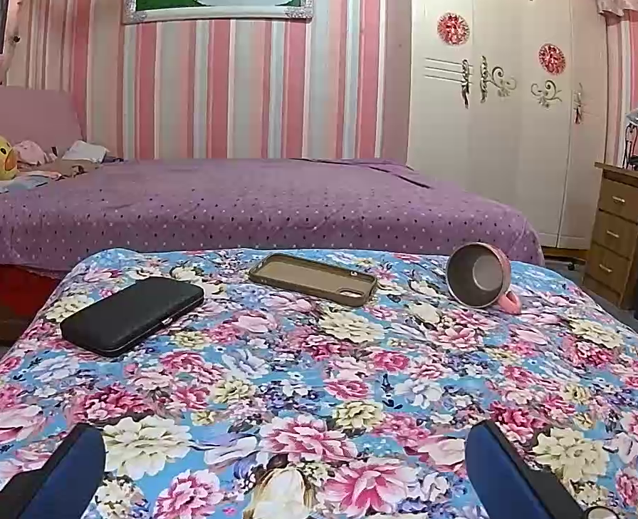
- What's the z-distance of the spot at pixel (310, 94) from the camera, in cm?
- 291.3 centimeters
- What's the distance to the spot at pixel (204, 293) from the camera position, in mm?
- 481 millimeters
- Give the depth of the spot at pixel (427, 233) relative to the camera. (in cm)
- 119.4 centimeters
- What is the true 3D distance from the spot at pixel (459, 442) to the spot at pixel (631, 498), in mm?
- 138 millimeters
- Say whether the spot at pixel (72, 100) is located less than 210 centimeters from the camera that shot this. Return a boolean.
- False
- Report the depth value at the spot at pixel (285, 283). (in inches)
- 20.0 inches
